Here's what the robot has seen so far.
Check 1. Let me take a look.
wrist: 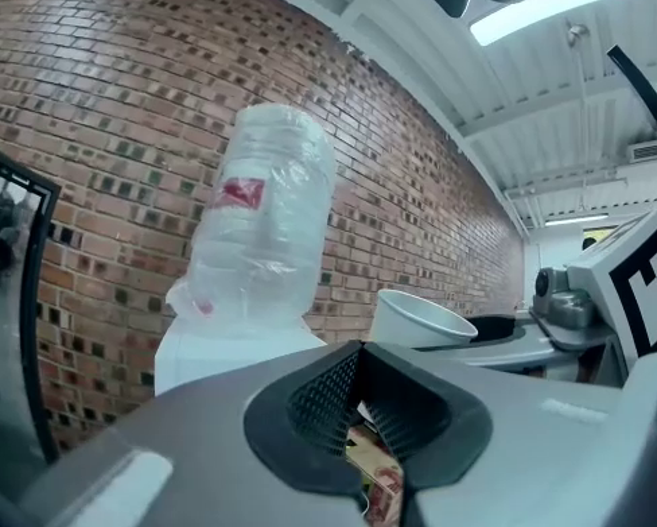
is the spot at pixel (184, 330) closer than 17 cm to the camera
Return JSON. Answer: {"answer": false}
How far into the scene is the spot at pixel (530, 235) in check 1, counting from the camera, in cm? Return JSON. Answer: {"answer_cm": 306}
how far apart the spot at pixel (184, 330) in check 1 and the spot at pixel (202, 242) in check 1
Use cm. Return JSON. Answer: {"answer_cm": 14}
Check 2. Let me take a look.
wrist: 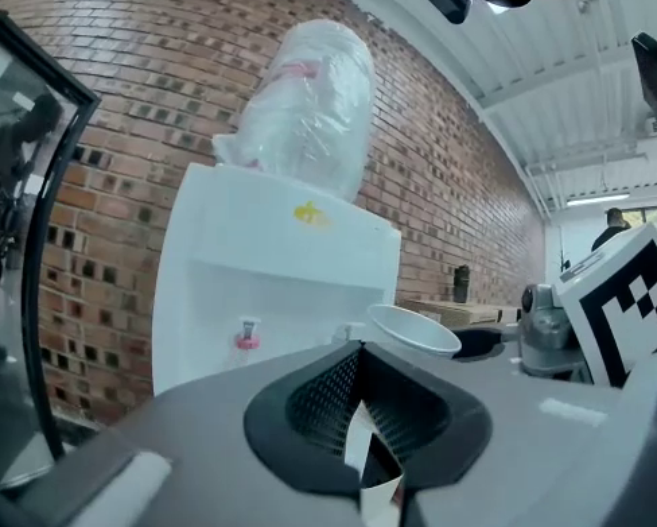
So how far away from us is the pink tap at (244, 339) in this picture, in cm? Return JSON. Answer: {"answer_cm": 18}
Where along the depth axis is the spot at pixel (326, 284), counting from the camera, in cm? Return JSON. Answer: {"answer_cm": 24}
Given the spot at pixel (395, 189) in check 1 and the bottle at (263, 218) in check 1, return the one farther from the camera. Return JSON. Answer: {"answer": "spot at pixel (395, 189) in check 1"}
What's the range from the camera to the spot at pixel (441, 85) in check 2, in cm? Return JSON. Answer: {"answer_cm": 103}
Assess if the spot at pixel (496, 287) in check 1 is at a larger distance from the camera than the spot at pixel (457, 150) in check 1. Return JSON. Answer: {"answer": true}
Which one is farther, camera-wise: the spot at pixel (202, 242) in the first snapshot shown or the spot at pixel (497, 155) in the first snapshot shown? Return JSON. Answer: {"answer": "spot at pixel (497, 155) in the first snapshot shown"}
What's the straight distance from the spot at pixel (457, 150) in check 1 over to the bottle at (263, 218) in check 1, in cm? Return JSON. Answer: {"answer_cm": 201}
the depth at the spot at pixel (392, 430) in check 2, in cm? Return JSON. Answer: {"answer_cm": 8}
